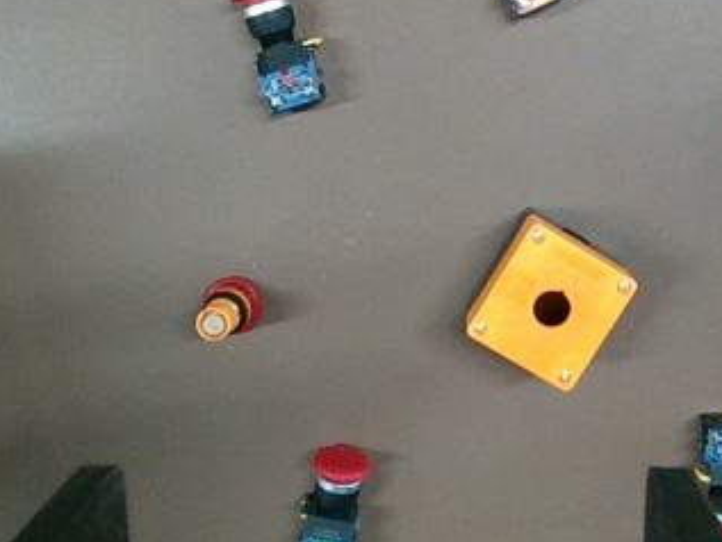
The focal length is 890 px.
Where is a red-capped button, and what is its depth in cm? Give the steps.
Location: (345, 465)
Endpoints: (315, 464), (372, 464)
Span in pixels = 372 - 315 = 57 px
True span ≈ 3.6 cm
Distance = focal length · true span / span in pixels = 890 · 3.6 / 57 = 56.2 cm
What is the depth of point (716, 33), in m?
0.55
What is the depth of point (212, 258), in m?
0.57
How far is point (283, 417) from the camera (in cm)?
58.7
